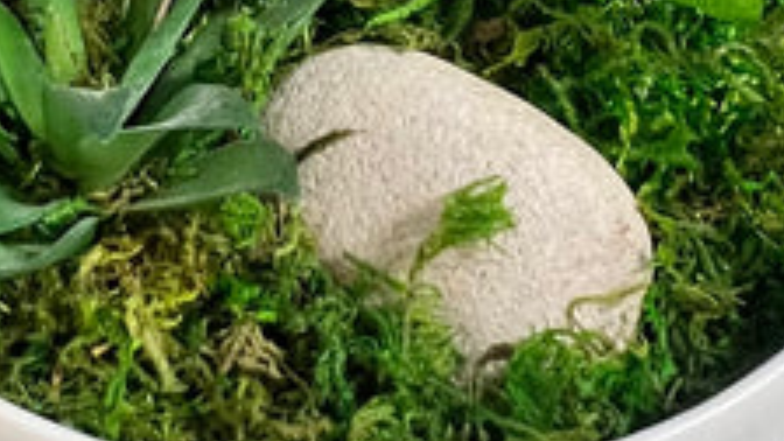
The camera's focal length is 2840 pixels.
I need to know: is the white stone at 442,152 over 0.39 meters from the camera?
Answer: yes
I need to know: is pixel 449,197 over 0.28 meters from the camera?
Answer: yes
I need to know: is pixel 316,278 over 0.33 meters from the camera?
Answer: yes
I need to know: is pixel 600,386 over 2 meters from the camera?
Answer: no
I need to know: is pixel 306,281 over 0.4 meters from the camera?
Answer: yes
